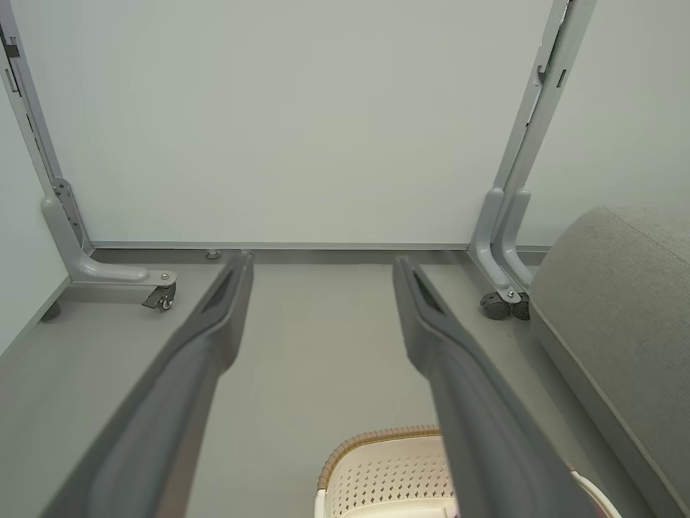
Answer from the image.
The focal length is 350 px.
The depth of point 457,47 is 66 cm.
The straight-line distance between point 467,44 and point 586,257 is 43 cm.
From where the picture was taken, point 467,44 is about 66 cm away.
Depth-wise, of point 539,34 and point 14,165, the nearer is point 14,165.
